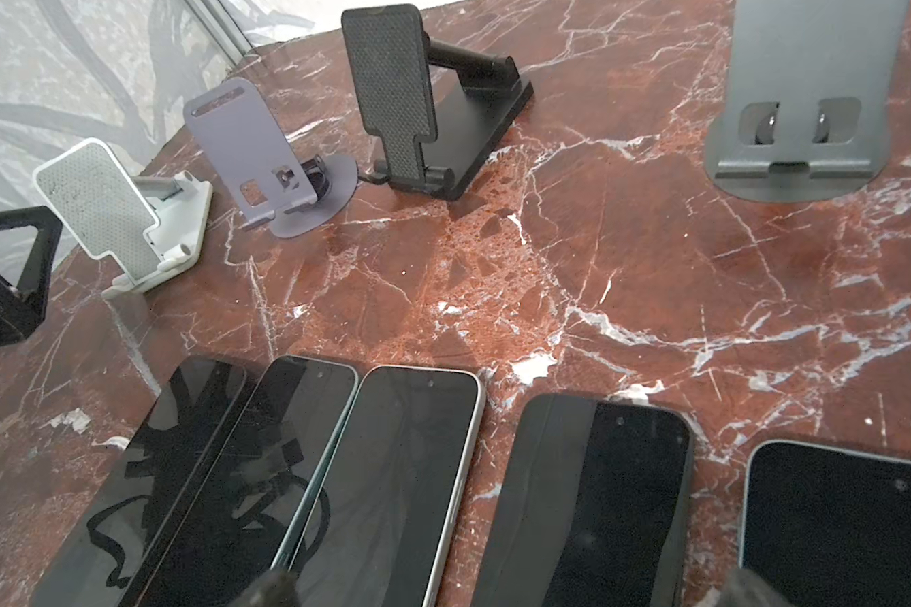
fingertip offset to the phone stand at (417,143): 50mm left; 54mm up; 248mm forward
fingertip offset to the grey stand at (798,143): 131mm right; 65mm up; 148mm forward
